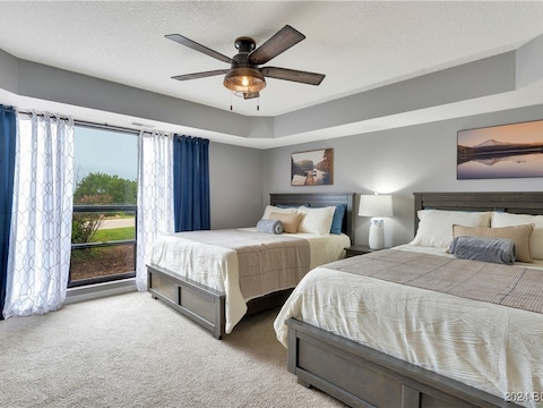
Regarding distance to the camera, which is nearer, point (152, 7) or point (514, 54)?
point (152, 7)

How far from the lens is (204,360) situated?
240 cm

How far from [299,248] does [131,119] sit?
8.26ft

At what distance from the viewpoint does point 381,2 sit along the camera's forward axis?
187 centimetres

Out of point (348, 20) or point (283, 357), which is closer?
point (348, 20)

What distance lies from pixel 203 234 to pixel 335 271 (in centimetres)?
240

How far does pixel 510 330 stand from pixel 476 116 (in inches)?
107

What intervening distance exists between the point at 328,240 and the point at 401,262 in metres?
1.51

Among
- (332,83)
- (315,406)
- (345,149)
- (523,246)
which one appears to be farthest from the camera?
(345,149)

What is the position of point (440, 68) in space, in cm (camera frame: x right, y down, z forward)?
(163, -130, 283)

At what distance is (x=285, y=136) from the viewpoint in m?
4.47

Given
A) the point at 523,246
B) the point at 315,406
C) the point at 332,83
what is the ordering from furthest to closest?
the point at 332,83 > the point at 523,246 > the point at 315,406

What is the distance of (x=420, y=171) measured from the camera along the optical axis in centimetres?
363

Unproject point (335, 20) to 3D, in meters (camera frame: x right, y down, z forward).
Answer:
(0.45, -1.27, 2.07)

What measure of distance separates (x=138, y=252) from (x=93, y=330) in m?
1.35

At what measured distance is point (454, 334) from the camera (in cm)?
140

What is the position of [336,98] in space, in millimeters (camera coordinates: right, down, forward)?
(831, -1341, 3770)

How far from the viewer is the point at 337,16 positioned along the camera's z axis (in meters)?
2.02

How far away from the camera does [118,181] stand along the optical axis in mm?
4154

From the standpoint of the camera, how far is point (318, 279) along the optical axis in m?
2.01

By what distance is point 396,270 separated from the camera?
6.71 ft

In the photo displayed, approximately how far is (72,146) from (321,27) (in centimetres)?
313
